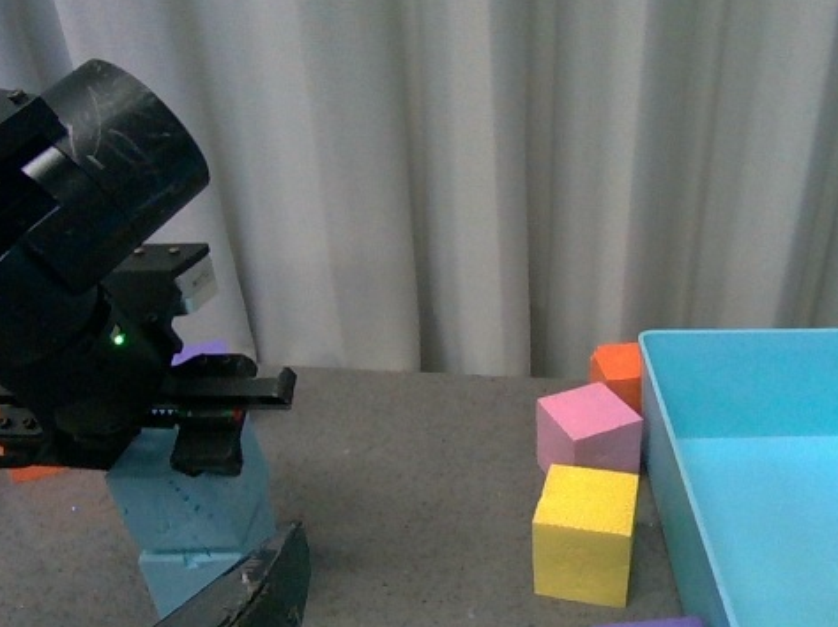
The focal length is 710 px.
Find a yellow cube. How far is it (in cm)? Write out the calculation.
Pixel: (586, 507)
Endpoints: (576, 599), (589, 469)
Size in pixels = sqrt((589 - 576)**2 + (599 - 469)**2) = 131 px
Physical size ~ 8.2 cm
Distance = focal length * physical size / size in pixels = 710 * 8.2 / 131 = 44.4 cm
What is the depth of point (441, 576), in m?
0.464
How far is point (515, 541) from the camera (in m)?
0.494
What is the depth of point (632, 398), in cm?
57.2
